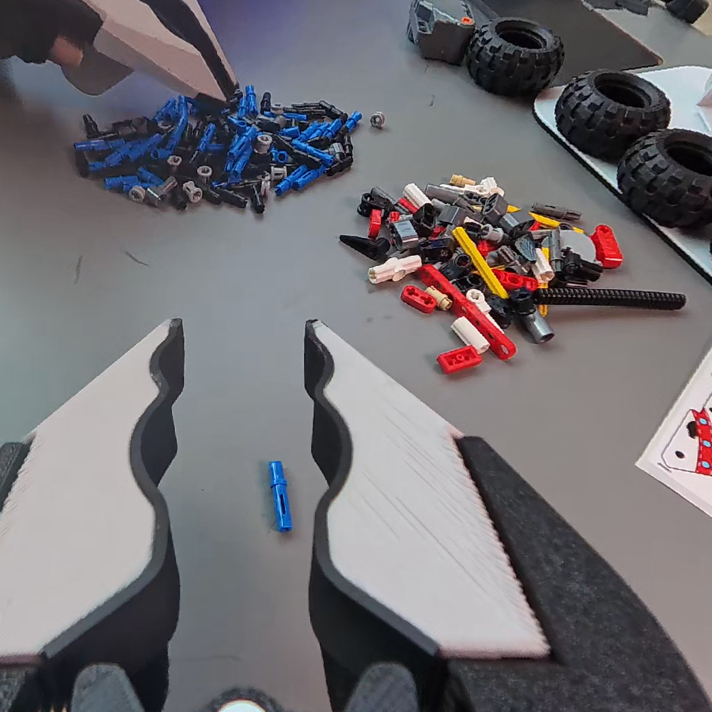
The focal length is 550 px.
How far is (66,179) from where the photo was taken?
24.9 cm

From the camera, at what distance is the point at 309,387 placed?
0.132 meters

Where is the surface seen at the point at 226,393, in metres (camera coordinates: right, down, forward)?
(-0.051, 0.014, 0.202)

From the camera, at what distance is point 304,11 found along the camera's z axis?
0.393m

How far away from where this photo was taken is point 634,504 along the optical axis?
0.712 feet

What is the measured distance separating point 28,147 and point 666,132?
32.1cm

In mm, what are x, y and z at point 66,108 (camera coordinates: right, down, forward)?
(-160, -136, 281)

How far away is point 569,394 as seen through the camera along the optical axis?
0.789 ft

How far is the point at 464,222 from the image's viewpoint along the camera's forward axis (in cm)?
27.7

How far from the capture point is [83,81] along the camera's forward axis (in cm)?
25.1

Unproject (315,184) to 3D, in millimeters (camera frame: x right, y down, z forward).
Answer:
(-24, -87, 286)

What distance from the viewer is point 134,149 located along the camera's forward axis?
0.847 ft

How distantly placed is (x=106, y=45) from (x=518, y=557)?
0.249 m

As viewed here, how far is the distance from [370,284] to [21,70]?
0.796 feet

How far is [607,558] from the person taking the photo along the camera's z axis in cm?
20.2
